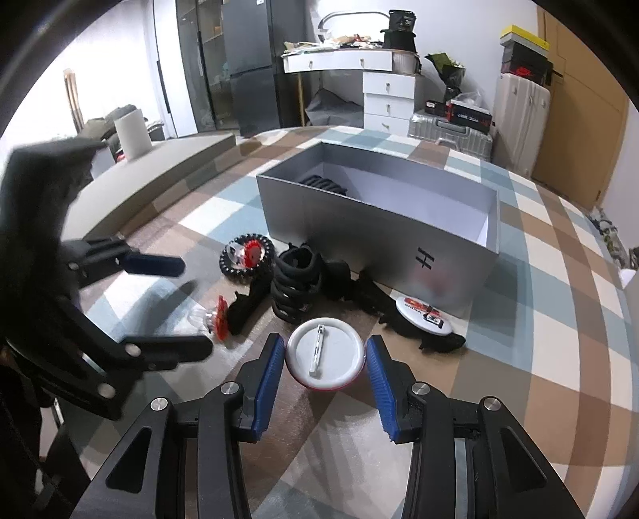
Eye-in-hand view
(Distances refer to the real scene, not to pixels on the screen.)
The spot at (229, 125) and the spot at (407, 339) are 267.2 centimeters apart.
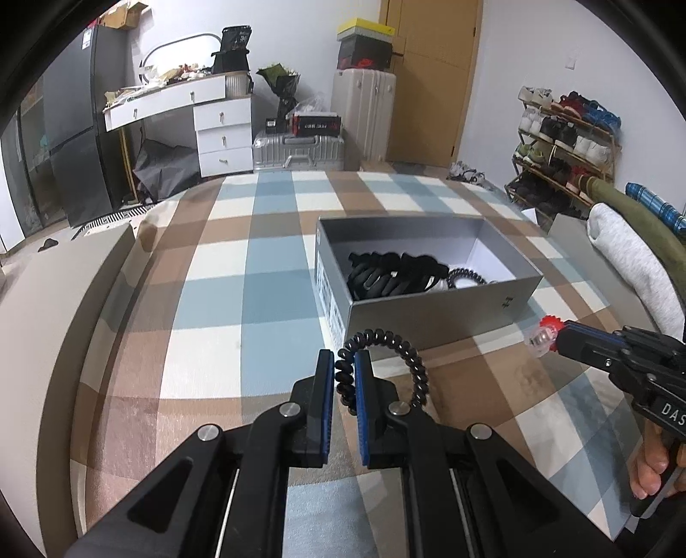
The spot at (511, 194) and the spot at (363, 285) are 175.1 centimeters apart.
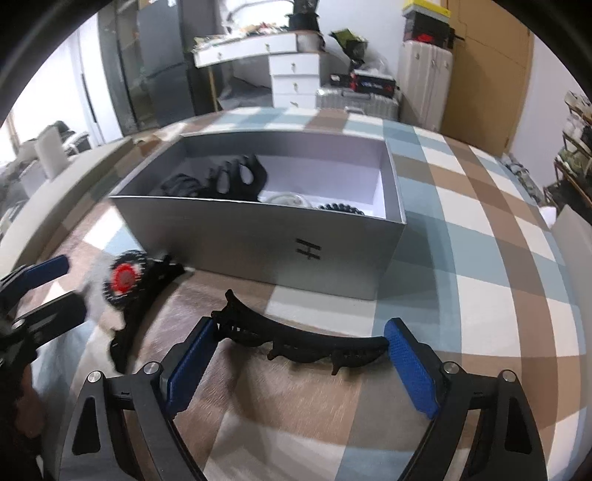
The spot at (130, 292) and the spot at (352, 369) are 15.9 centimeters apart.
